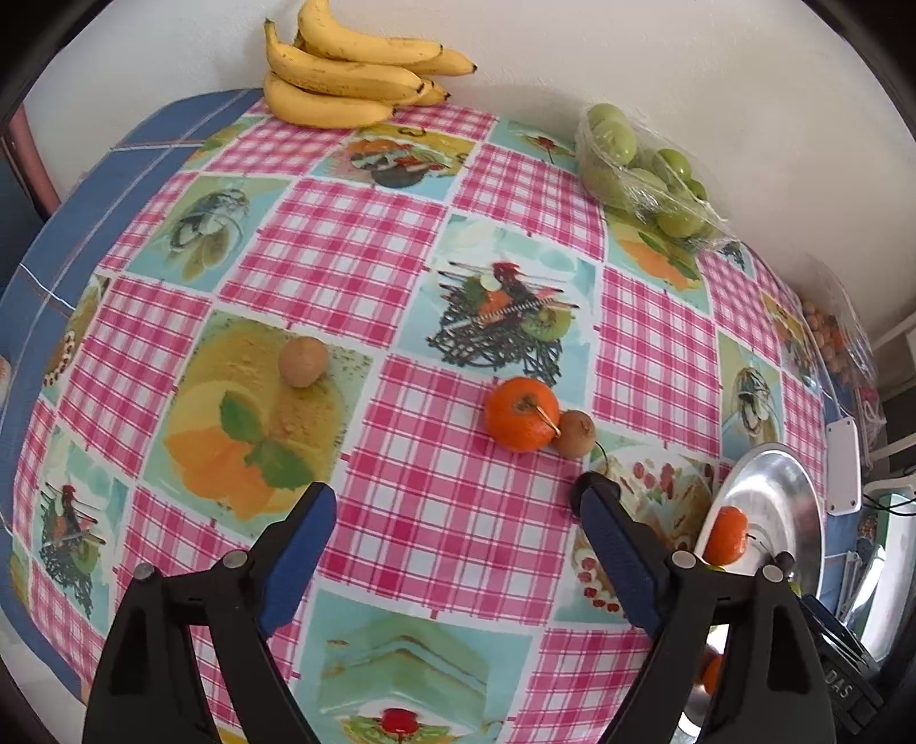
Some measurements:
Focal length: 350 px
Input: To put the small brown round fruit near (303, 357) at the image centre by turning the camera, should the camera turn left or right?
Output: left
Input: If the arm picks up objects in order from the left of the image to the right, which does it grab first, the tangerine near (513, 422) or the small brown round fruit near (303, 357)?
Output: the small brown round fruit
